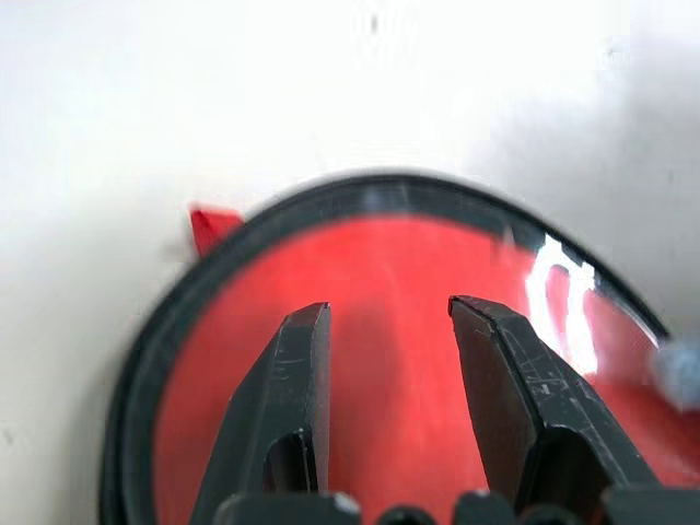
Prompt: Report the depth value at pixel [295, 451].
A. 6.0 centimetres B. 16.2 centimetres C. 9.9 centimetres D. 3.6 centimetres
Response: A. 6.0 centimetres

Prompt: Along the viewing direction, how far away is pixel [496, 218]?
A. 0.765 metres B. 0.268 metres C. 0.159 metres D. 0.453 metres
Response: C. 0.159 metres

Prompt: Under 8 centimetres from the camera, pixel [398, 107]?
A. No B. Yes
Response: A. No

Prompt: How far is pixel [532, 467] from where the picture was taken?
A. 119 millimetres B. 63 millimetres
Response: B. 63 millimetres

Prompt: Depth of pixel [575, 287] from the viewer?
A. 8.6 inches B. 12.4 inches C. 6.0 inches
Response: C. 6.0 inches

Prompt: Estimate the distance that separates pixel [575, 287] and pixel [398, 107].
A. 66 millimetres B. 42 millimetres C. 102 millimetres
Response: C. 102 millimetres

